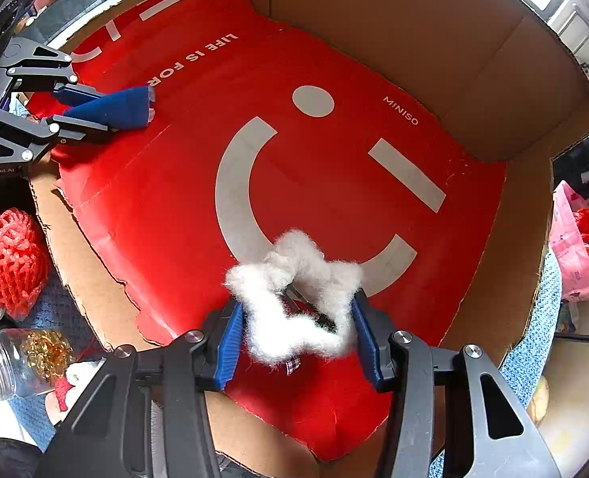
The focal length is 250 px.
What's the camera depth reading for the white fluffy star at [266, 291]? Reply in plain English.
Looks like 0.109 m.
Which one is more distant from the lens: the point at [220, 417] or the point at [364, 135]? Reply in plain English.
The point at [364, 135] sits farther back.
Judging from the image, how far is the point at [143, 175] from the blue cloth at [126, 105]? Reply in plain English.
It comes to 0.057 m.
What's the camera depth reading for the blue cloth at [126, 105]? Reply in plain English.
Somewhere near 0.123 m.
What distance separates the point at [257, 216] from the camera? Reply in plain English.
Depth: 0.135 m.
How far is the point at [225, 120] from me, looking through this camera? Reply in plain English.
0.146 m or so.
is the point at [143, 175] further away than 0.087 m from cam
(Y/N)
Y
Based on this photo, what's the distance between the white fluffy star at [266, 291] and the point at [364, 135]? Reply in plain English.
roughly 0.123 m
